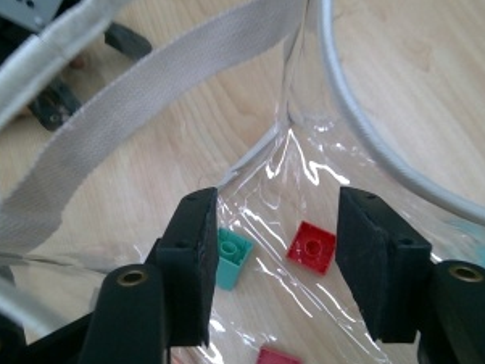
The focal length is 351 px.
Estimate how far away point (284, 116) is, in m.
0.32
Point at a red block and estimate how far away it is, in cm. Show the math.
Position in the image: (313, 247)
Edges: (305, 265), (323, 229)
Size in pixels = √((323 − 305)² + (265 − 229)²) = 40 px
True size ≈ 3.0 cm
Depth = focal length × true size ÷ size in pixels = 351 × 3.0 ÷ 40 = 26.3 cm
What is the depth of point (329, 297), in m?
0.27
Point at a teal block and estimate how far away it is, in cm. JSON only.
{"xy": [231, 259], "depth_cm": 26.8}
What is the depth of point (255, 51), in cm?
17.1
